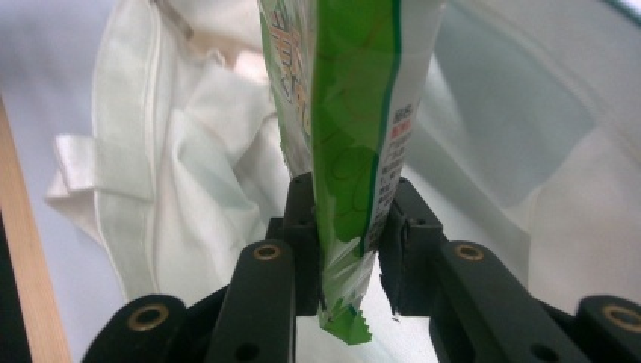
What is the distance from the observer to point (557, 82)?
13.3 cm

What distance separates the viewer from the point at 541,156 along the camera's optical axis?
16.3cm

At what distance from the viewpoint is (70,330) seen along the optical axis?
0.195 metres

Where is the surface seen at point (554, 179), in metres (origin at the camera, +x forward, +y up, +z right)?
(0.163, 0.002, 0.117)

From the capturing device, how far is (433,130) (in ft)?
0.632

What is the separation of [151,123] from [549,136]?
0.197 m

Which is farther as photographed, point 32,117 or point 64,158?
point 32,117

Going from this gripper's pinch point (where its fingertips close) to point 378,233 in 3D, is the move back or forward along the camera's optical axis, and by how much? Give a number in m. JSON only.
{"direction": "back", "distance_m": 0.027}

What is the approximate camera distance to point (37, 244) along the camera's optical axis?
21.8 centimetres

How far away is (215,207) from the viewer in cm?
16.7

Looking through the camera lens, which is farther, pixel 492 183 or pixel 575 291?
pixel 492 183

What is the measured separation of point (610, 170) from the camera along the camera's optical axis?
0.417 ft

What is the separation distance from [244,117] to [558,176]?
172 millimetres

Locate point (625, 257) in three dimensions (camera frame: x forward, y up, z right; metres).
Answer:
(0.130, -0.030, 0.122)

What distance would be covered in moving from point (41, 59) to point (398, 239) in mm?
354

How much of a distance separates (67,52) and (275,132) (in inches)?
8.42

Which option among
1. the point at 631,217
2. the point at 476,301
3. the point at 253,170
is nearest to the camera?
the point at 476,301

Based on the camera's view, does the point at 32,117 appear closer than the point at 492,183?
No

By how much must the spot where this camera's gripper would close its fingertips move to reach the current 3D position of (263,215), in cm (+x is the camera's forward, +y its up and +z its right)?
(9.6, -1.3, -4.4)

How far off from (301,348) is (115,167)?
117mm

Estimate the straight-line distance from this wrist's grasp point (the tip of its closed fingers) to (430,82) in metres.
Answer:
0.098

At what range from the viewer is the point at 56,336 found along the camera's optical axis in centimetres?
19.4

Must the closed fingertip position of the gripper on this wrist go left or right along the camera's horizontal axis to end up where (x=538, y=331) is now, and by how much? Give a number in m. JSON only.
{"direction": "right", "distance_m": 0.025}

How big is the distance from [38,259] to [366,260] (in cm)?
23.5

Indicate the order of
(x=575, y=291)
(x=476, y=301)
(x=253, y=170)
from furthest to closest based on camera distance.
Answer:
(x=253, y=170) → (x=575, y=291) → (x=476, y=301)

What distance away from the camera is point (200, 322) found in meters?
0.063

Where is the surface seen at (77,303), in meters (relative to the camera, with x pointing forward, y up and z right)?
(0.201, -0.075, -0.149)
